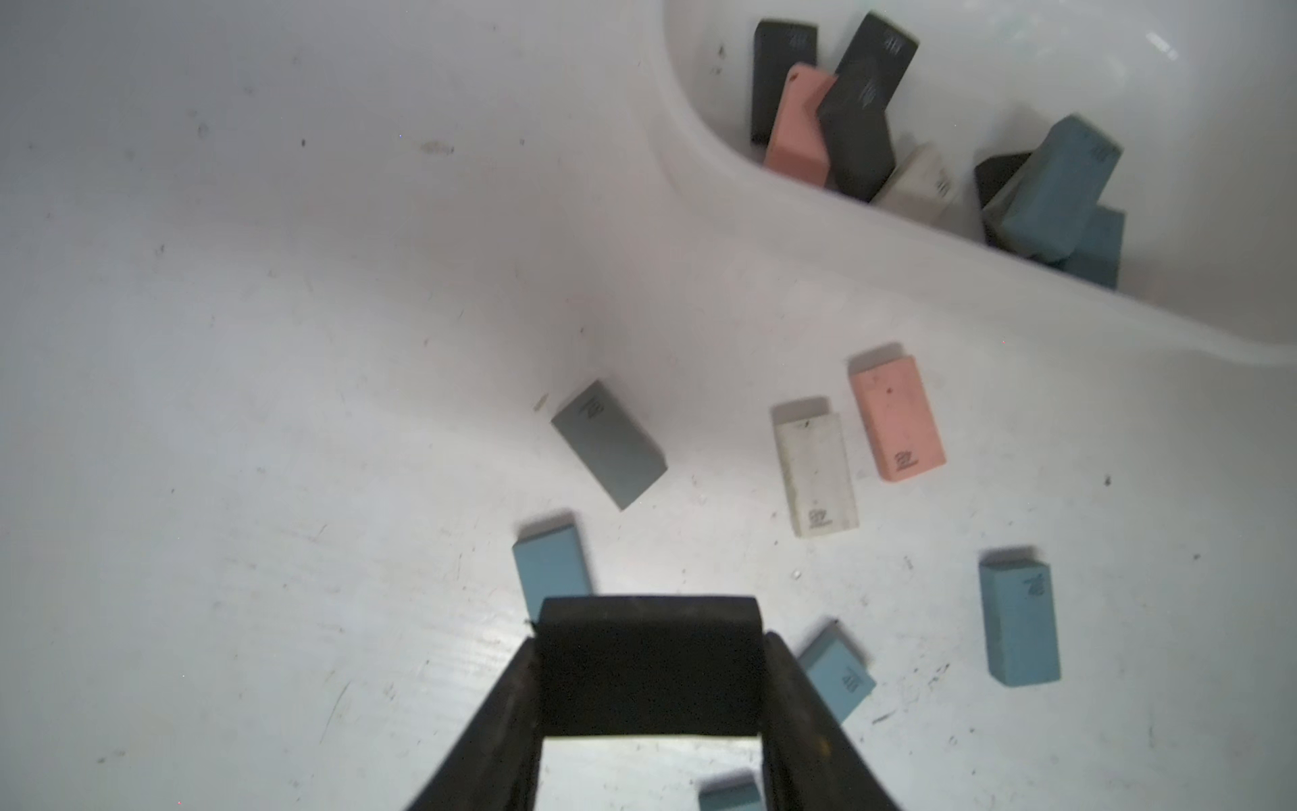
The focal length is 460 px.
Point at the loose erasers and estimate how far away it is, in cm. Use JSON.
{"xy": [819, 468], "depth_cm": 18.3}
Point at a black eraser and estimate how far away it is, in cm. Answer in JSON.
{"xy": [650, 663], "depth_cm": 8.4}
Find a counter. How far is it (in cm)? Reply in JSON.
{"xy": [280, 420], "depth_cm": 18.1}
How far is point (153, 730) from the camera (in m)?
0.175
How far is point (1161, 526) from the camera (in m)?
0.202
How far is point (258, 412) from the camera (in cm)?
18.1
